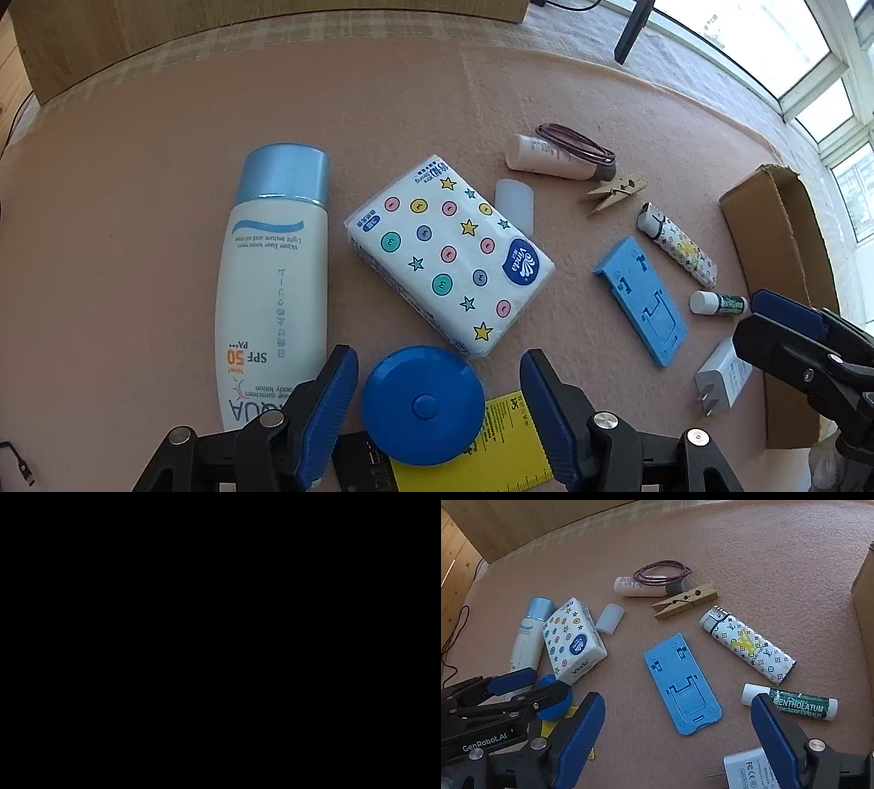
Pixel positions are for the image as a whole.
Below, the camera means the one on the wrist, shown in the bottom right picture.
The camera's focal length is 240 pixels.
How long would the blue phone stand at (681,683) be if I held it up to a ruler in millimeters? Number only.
77
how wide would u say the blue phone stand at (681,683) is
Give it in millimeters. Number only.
38
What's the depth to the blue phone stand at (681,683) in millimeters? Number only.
182
